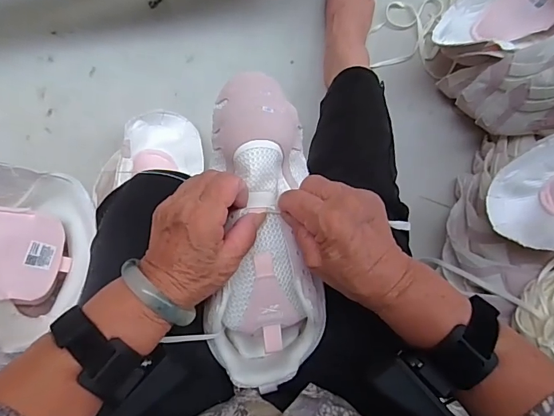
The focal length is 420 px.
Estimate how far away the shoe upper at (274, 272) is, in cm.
38.2
